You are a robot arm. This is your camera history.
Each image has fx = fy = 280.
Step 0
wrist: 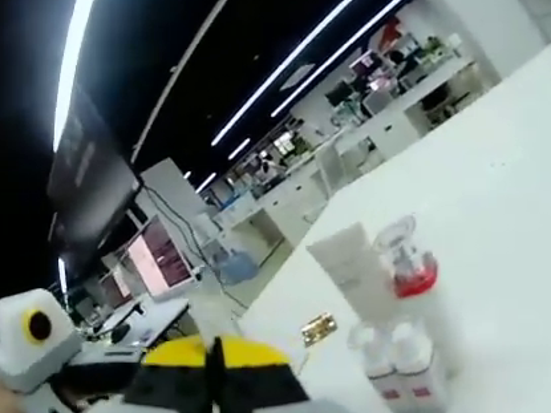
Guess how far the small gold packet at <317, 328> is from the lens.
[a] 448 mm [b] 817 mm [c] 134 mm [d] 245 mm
a

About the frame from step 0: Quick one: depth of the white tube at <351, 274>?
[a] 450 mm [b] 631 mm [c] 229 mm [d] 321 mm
c

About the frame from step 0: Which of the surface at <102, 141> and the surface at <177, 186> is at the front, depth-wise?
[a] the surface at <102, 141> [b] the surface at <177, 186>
a

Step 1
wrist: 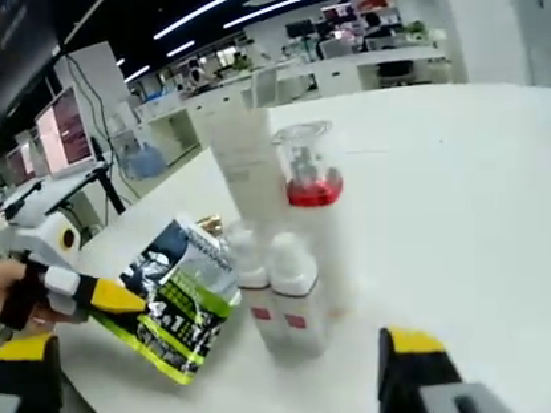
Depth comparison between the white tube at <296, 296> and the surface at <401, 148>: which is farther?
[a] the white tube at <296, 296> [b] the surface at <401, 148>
b

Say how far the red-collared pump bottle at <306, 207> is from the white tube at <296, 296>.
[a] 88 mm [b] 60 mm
b

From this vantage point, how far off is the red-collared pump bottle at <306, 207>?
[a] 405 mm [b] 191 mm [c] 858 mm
b

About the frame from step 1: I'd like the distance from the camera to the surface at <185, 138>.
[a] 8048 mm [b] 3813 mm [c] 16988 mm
b

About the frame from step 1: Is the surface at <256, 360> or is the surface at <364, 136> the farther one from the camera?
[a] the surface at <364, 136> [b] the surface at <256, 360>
a

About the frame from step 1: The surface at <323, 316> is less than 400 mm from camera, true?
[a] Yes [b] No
a

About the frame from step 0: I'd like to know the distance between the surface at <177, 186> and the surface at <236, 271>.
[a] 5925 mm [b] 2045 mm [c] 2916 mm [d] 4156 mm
b

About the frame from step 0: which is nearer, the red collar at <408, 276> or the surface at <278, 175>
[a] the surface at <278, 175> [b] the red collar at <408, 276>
b

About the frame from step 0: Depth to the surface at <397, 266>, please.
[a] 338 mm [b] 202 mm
b

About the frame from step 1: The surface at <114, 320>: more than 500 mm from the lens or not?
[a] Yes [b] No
b

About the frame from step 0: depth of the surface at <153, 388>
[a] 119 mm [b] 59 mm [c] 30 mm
b

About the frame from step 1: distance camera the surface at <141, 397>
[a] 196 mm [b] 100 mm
a

